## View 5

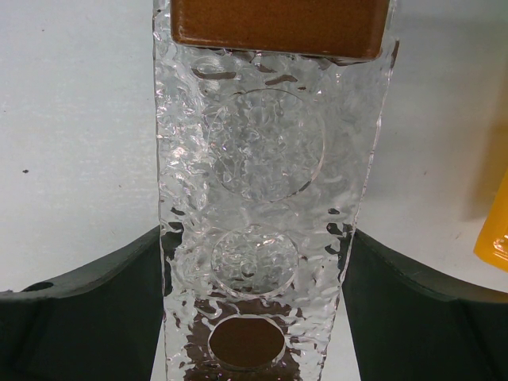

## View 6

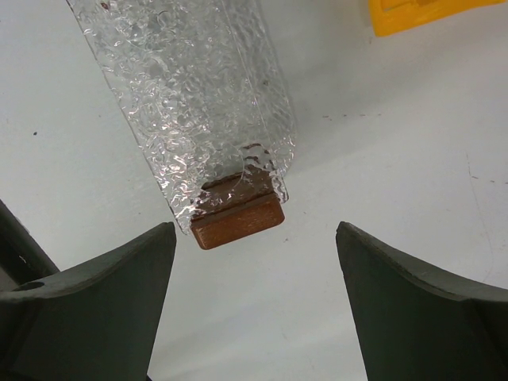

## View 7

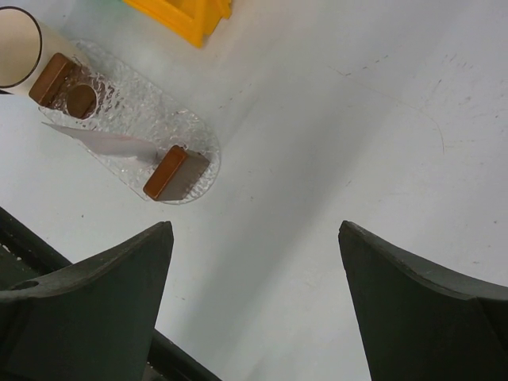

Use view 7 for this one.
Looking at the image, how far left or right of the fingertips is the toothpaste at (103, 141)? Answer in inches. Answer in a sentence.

I need to move sideways to line up with the toothpaste at (103, 141), and the move is 4.6 inches to the left.

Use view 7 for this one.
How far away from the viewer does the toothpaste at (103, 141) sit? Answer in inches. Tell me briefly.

The depth of the toothpaste at (103, 141) is 9.4 inches.

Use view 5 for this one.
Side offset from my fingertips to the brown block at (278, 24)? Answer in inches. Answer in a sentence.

Measured left/right from the fingertips, the brown block at (278, 24) sits 0.3 inches to the right.

